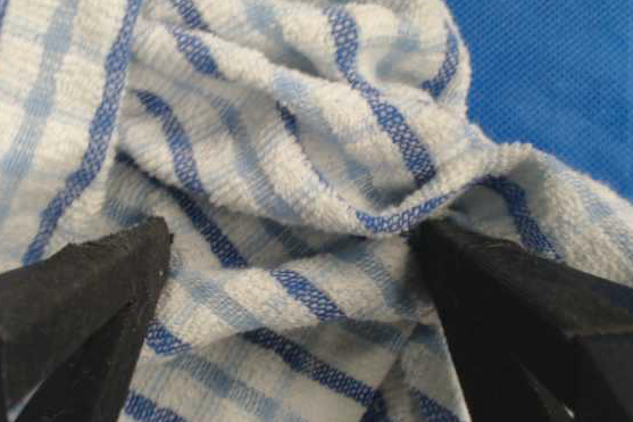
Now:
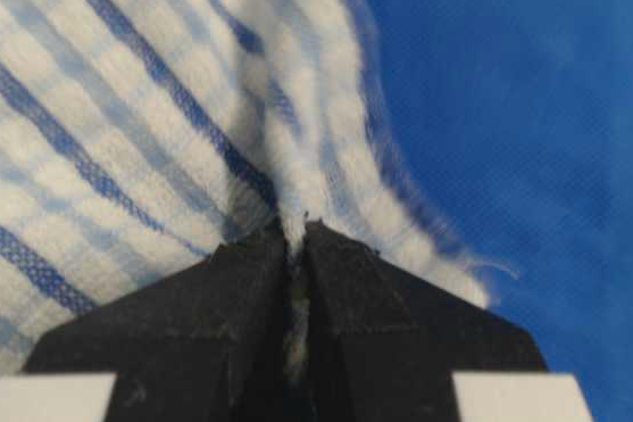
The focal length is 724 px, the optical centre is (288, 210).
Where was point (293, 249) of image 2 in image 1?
moved
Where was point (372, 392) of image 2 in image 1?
on the gripper
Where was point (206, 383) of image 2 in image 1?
on the gripper
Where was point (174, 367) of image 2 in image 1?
on the gripper
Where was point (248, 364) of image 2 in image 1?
on the gripper
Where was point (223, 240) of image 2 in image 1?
moved
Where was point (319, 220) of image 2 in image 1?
moved
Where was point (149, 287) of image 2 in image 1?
on the gripper
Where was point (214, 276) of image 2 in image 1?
on the gripper
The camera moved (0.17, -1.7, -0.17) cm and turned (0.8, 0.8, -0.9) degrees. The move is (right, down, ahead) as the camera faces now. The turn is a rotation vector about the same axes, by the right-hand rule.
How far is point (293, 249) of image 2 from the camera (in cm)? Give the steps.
In image 1: it moved, so can't triangulate
Depth ~ 14.5 cm
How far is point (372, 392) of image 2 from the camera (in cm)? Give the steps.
In image 1: it moves with the camera, so can't triangulate
Depth ~ 8.7 cm
